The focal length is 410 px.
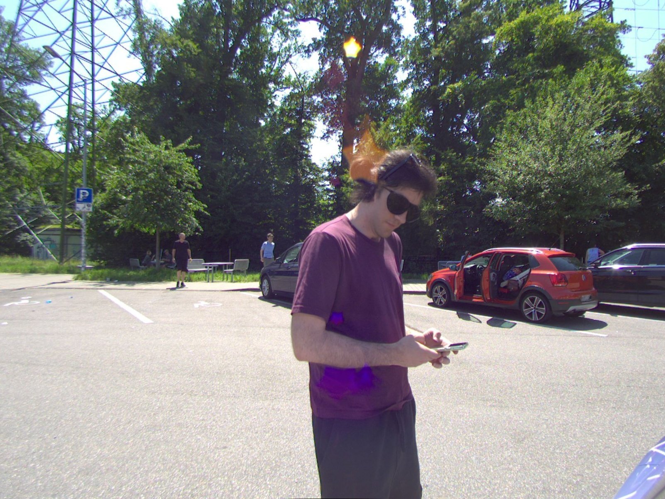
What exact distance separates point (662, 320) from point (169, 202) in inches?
693

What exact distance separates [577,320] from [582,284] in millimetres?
752

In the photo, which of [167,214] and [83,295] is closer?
[83,295]

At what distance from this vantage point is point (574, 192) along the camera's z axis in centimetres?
1583

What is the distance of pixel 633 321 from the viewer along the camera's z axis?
27.7 feet

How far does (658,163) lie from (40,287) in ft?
87.4

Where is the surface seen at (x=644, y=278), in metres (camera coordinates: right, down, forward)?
(6.92, 0.61, 9.13)

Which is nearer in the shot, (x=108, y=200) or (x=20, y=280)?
(x=20, y=280)

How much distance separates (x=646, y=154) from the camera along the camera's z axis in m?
22.4

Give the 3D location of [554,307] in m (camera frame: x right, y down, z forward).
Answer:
(4.34, 1.08, 8.06)

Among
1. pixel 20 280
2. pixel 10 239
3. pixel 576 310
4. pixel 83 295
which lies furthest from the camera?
pixel 10 239

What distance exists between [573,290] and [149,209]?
15.9m

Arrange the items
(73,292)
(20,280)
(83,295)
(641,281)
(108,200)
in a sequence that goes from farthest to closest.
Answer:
(108,200)
(20,280)
(73,292)
(83,295)
(641,281)

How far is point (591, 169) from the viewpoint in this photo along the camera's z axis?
1552 cm

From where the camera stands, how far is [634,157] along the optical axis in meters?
21.2

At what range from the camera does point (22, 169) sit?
46.4 meters

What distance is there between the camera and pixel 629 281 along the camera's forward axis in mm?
9369

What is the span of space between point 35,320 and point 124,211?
10411 mm

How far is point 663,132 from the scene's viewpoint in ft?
69.8

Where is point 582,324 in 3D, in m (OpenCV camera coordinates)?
(4.80, 1.38, 7.93)

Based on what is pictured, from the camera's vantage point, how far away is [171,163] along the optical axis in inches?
705

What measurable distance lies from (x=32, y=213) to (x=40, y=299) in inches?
1396

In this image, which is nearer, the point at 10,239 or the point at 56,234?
the point at 56,234
